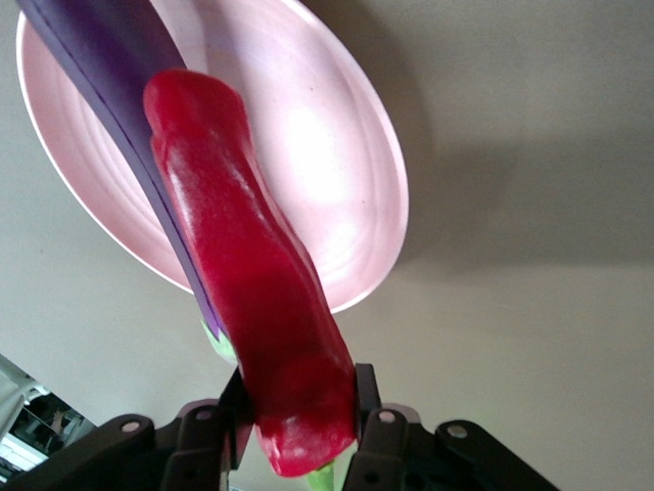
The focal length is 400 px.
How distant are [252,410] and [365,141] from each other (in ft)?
0.375

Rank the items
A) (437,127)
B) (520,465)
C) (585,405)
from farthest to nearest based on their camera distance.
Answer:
(585,405) → (437,127) → (520,465)

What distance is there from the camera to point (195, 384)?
1.476ft

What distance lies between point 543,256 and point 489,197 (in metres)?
0.042

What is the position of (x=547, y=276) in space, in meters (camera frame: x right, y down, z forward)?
(0.109, 0.013, 0.198)

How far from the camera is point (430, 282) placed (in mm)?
226

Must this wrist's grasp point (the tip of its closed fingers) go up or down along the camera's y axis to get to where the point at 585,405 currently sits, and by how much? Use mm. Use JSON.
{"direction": "down", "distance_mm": 39}

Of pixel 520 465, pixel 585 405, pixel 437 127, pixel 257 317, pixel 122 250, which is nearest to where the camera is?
pixel 520 465

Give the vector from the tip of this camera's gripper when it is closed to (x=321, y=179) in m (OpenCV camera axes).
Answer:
(0.006, -0.096, 0.028)

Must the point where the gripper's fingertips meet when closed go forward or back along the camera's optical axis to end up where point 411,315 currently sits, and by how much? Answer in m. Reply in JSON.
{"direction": "forward", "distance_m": 0.087}

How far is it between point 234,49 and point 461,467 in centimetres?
16.7

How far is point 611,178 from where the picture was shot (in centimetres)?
15.7

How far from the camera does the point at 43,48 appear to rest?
6.88 inches

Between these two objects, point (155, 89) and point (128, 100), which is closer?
point (155, 89)

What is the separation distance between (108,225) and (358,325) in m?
0.174

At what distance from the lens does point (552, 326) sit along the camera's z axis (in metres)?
0.219

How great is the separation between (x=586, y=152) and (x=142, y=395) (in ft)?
1.916

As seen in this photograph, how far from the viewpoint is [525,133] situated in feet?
0.511

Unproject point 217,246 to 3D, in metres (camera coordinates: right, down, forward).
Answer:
(-0.031, -0.001, 0.110)

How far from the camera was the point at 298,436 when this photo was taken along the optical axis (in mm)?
131

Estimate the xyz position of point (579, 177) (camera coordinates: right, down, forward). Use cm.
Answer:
(10.2, -3.0, 16.0)

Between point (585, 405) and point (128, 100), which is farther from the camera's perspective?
point (585, 405)

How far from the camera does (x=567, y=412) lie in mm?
267

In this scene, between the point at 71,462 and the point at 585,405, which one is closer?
the point at 71,462

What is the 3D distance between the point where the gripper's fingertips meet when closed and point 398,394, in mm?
179

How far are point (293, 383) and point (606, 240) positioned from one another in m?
0.151

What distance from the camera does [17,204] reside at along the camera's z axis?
313mm
